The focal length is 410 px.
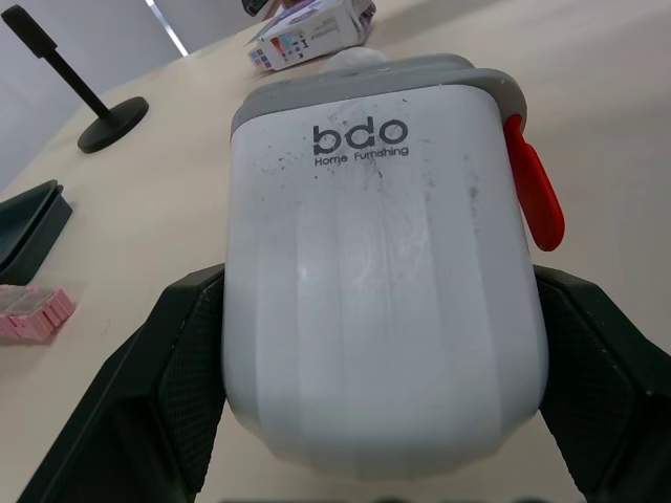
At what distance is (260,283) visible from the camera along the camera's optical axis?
0.076m

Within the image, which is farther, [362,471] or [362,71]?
[362,71]

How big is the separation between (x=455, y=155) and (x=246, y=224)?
0.043 metres

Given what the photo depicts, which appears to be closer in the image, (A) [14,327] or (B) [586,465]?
(B) [586,465]

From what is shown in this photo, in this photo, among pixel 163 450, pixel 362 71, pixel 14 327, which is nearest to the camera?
pixel 163 450

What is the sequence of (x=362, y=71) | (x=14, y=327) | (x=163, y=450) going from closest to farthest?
(x=163, y=450), (x=362, y=71), (x=14, y=327)

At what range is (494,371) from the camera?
0.213ft

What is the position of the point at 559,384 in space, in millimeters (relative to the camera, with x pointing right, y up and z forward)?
(40, -24, 74)

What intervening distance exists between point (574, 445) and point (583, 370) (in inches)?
0.59

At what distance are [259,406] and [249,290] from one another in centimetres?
2.0

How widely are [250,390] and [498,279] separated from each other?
1.83 inches

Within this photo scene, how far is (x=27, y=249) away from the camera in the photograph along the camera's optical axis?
338 mm

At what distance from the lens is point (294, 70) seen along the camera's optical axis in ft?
1.333

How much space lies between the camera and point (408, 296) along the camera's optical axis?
68mm

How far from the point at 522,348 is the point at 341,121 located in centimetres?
5.5

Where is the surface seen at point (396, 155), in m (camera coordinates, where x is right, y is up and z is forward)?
(0.011, 0.018, 0.079)

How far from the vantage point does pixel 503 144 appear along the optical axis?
8.7 centimetres

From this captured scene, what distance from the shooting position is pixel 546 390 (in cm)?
7.8

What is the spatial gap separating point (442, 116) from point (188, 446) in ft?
0.249

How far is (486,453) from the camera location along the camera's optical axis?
70 mm

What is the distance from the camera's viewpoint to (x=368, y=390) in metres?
0.067

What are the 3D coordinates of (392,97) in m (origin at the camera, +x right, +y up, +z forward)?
(0.012, 0.032, 0.086)
